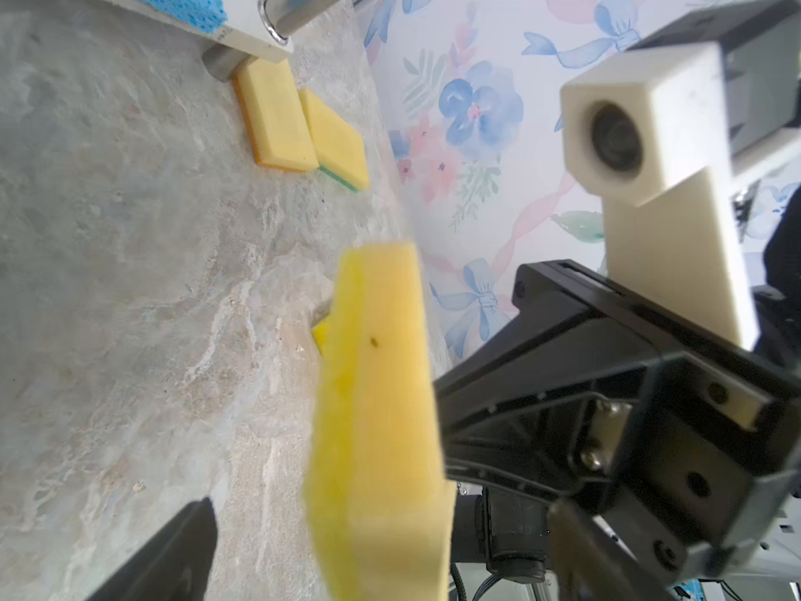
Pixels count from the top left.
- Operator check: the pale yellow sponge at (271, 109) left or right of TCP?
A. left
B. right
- A.
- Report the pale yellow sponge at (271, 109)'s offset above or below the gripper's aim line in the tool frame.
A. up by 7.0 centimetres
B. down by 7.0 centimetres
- A.
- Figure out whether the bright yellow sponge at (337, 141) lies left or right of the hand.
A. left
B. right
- A.
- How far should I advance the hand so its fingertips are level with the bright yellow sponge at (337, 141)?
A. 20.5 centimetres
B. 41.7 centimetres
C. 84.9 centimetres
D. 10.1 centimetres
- B.
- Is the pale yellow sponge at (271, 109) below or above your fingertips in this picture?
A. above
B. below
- A.
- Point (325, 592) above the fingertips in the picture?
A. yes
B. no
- B.
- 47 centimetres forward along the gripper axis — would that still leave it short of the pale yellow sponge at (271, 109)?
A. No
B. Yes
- A.
